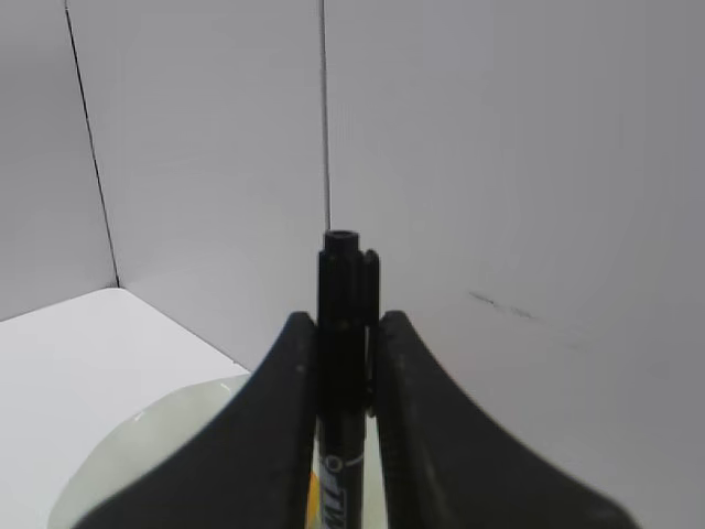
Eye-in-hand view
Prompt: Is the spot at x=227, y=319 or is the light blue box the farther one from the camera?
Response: Not in view

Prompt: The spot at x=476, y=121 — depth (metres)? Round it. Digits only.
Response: 0.29

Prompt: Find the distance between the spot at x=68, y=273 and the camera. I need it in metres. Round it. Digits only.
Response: 0.68

